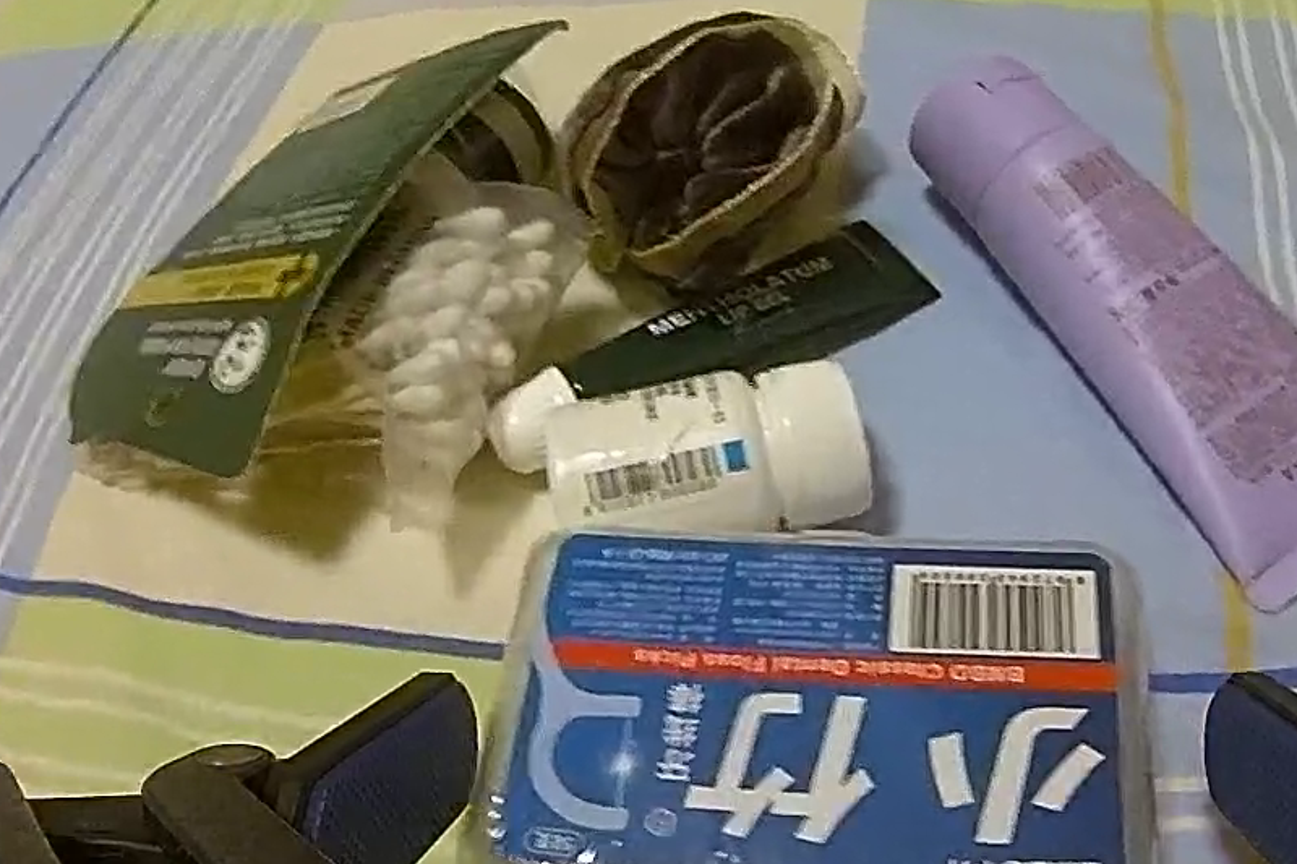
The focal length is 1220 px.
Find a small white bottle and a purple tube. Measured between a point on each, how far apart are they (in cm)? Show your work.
Small white bottle: pixel (701, 453), depth ≈ 17.5 cm
Purple tube: pixel (1278, 453), depth ≈ 18.9 cm
Offset across the image ≈ 9.2 cm
Depth offset = 18.9 - 17.5 = 1.4 cm
Total distance = √(offset across the image² + depth offset²) = √(9.2² + 1.4²) = 9.3 cm
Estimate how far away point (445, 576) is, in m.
0.19
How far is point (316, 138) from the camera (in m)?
0.22
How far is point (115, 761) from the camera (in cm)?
17.0
